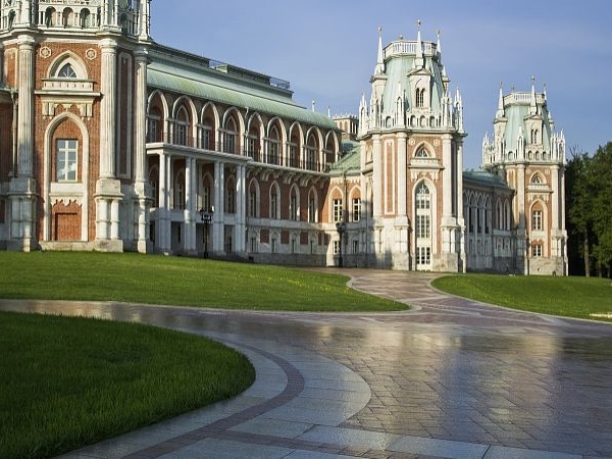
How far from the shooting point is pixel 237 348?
53.1 ft

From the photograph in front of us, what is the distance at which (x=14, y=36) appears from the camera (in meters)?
54.0

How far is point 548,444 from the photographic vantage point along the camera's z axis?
30.5 ft

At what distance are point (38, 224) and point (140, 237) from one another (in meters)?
6.29

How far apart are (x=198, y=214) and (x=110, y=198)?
18982mm

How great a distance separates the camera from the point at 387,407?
11054 millimetres

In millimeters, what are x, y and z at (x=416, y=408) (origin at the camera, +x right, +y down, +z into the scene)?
(1352, 2189, 11053)

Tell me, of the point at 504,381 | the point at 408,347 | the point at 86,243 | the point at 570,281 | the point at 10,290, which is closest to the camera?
the point at 504,381

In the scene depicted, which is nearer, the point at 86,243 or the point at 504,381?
the point at 504,381

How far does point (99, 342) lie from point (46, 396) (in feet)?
14.7

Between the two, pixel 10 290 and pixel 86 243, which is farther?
pixel 86 243

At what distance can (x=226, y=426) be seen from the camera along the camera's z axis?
9.58m

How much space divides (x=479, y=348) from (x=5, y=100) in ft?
142

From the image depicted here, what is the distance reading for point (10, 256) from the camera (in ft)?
138

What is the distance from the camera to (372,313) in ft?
92.2

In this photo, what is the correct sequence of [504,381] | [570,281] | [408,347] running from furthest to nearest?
[570,281]
[408,347]
[504,381]

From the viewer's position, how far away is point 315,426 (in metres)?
9.70

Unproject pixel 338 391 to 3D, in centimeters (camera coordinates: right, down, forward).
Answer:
(43, 217, 1206)

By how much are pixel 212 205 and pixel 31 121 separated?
24.0m

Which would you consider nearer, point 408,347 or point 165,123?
point 408,347

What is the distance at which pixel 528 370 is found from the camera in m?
14.8

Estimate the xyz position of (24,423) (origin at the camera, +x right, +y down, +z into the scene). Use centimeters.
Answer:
(-273, 189, 863)

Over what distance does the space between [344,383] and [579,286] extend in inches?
2243
